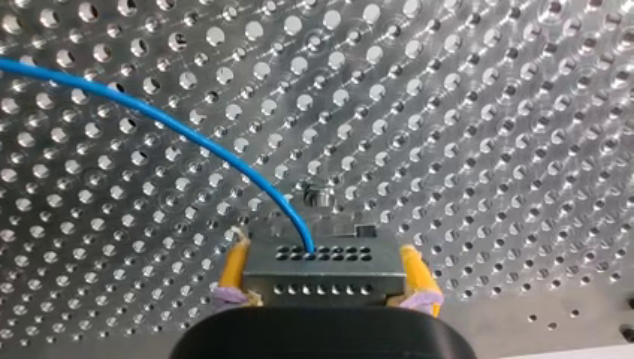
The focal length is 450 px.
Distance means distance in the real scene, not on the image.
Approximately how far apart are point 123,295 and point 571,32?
308mm

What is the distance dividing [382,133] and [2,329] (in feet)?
0.981

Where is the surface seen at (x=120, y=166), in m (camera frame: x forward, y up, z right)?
(0.260, 0.015, -0.114)

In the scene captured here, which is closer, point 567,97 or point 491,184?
point 567,97

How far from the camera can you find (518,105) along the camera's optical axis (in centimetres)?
24.3

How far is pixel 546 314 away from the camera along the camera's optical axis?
312mm

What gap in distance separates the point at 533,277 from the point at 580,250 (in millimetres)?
33

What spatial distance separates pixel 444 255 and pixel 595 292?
10.9cm

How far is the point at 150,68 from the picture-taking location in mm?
234

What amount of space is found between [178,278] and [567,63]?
0.261 meters

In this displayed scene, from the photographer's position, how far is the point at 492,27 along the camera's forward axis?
0.736 feet

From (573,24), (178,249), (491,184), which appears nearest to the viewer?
(573,24)

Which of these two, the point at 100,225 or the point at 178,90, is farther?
the point at 100,225

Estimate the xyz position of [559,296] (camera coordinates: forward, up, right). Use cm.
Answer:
(30.4, -7.0, 16.2)

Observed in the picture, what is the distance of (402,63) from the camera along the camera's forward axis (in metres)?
0.232

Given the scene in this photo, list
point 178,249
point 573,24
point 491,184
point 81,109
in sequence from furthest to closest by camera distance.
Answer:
point 178,249, point 491,184, point 81,109, point 573,24

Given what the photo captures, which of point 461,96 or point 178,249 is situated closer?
point 461,96

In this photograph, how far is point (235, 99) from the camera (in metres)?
0.241

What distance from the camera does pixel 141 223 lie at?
27.8 cm

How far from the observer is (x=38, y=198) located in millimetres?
270

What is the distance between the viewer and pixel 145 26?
0.224m

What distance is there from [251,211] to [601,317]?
252 mm

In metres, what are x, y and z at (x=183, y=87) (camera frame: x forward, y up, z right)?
(0.238, 0.055, -0.072)
